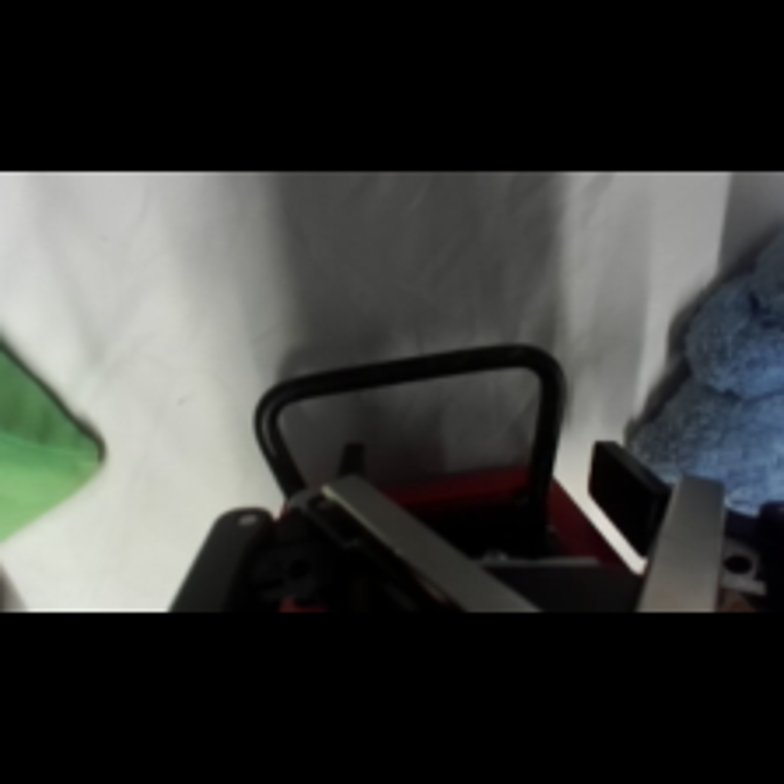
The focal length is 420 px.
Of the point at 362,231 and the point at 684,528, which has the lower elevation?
point at 362,231
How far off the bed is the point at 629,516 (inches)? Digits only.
2.8
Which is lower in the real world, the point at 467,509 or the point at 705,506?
point at 467,509
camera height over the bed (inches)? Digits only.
6.6
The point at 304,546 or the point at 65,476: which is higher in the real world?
point at 304,546
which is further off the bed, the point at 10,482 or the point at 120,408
point at 10,482
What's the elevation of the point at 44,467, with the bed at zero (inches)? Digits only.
1.0
